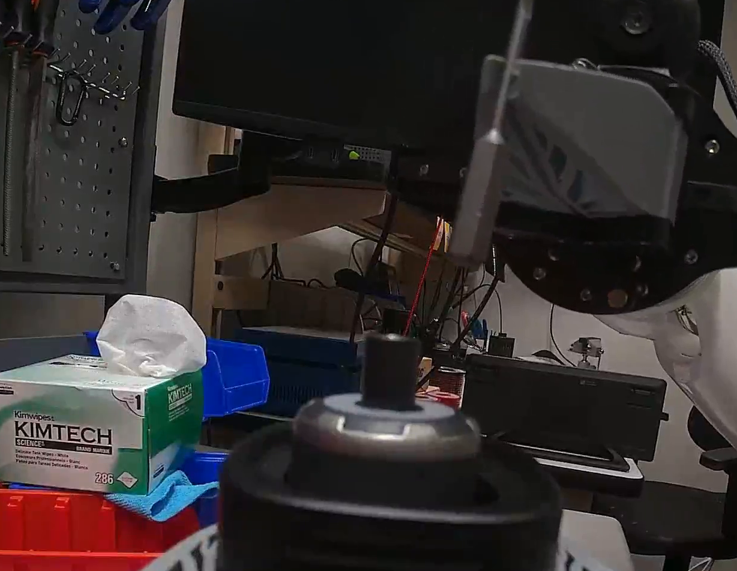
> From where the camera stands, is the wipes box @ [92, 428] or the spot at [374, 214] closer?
The wipes box @ [92, 428]
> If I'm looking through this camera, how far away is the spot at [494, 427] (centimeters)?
Around 95.0 centimeters
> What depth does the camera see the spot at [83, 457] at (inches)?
Around 14.8 inches
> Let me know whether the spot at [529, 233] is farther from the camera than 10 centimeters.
Yes
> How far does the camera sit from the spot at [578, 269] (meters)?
Around 0.188 meters
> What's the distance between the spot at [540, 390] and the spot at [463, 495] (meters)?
Around 0.882 meters
